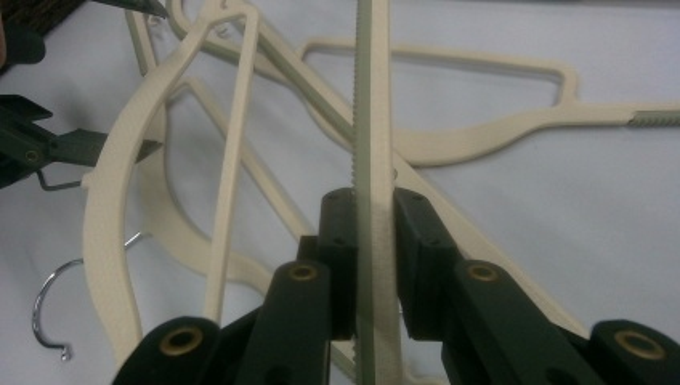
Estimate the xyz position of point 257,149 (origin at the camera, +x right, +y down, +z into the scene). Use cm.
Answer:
(-4.7, -2.5, 20.2)

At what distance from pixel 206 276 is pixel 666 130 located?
0.743 feet

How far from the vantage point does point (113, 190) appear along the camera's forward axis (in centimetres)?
12.0

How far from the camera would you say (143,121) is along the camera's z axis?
0.14m

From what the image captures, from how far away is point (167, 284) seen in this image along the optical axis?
0.602 ft

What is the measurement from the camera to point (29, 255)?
0.695ft

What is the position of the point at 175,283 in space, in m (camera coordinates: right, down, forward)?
(-0.086, 0.048, 0.183)

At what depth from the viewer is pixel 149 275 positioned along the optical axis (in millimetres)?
188

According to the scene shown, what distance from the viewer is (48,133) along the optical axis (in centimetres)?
15.3

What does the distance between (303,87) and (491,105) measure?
0.10 metres

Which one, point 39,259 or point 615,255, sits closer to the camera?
point 615,255

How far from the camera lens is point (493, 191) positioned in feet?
0.53

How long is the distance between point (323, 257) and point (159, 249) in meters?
0.15

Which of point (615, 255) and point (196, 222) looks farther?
point (196, 222)

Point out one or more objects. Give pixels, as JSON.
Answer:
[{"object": "wire hook", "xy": [36, 310]}, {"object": "ridged hanger bar", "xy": [371, 121]}]

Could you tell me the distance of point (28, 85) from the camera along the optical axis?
27.5cm

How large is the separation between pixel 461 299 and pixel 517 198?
0.11 meters

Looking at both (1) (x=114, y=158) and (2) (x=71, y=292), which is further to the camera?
(2) (x=71, y=292)
